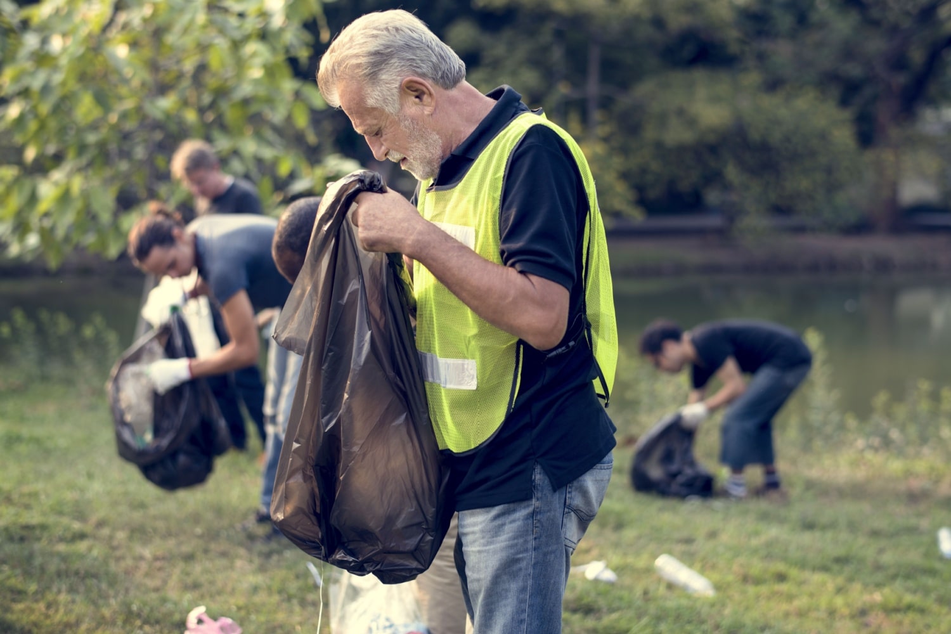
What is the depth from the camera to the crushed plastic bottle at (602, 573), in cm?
375.8
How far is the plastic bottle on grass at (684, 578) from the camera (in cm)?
388.5
